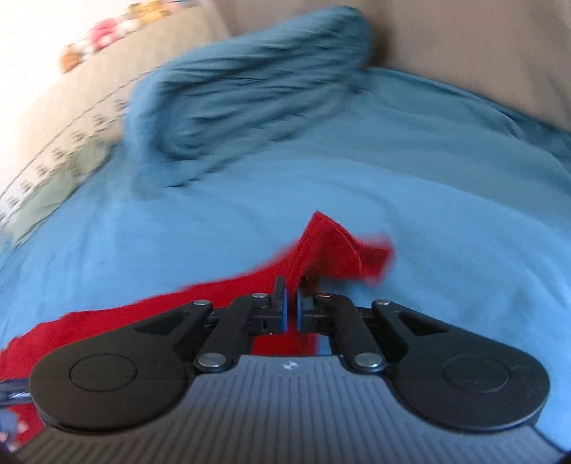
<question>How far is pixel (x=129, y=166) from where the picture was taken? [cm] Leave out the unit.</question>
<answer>59.7</answer>
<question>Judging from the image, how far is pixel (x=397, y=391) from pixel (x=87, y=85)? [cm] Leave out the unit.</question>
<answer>166.2</answer>
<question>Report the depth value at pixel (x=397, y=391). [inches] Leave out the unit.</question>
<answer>1.8</answer>
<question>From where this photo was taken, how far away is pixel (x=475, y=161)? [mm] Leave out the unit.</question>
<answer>214</answer>
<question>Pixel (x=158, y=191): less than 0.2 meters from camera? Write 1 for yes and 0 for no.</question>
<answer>0</answer>
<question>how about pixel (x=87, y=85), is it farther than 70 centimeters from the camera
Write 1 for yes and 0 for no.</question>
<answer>1</answer>
